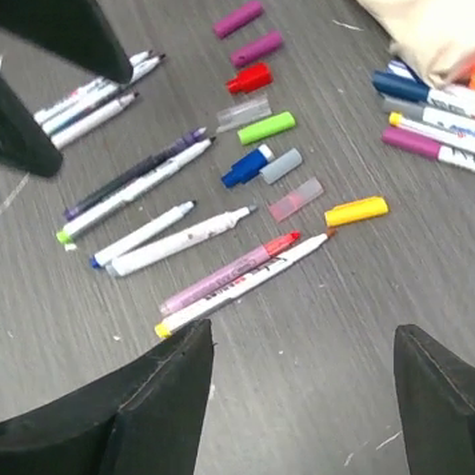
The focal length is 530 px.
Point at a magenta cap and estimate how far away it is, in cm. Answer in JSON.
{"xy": [267, 44], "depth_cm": 40.0}
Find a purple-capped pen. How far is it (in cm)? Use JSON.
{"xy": [196, 135], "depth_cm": 38.8}
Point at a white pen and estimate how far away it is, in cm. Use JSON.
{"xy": [158, 251], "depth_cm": 35.9}
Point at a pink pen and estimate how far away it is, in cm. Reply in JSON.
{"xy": [250, 262], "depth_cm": 35.0}
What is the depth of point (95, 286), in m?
0.37
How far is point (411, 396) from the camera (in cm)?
12.3
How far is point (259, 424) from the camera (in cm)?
32.6
